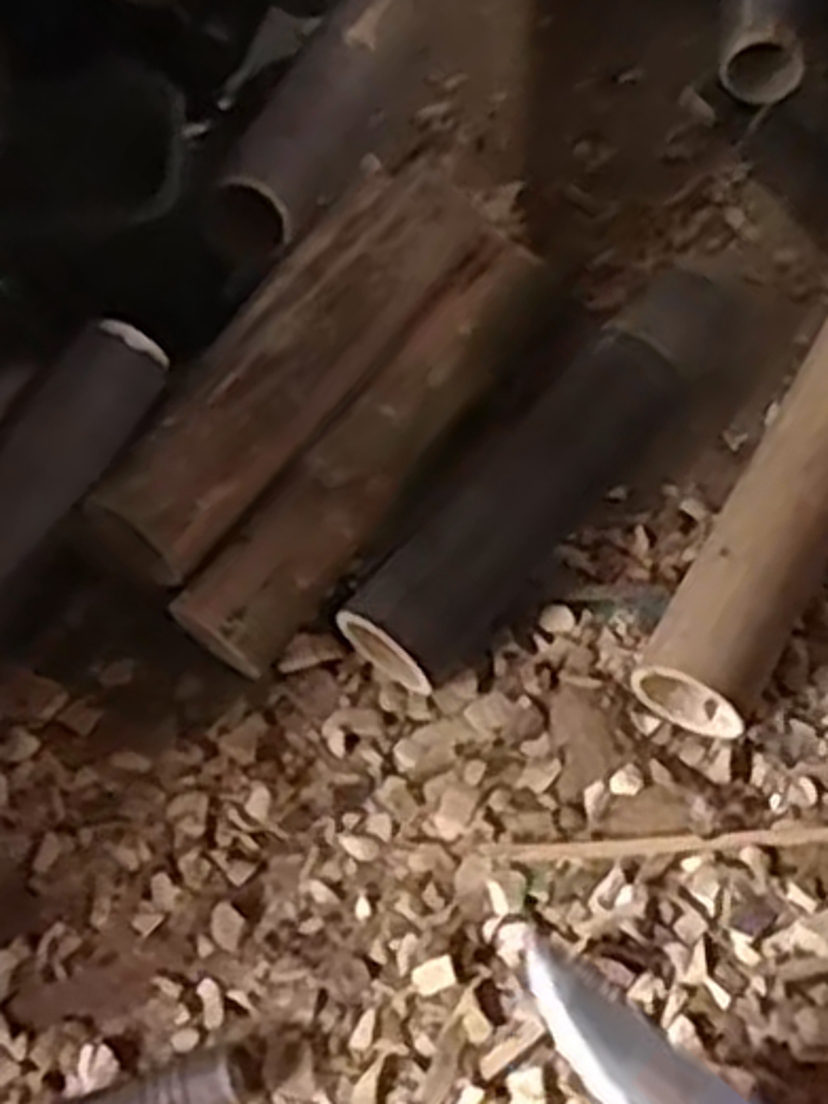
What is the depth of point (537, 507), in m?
0.680
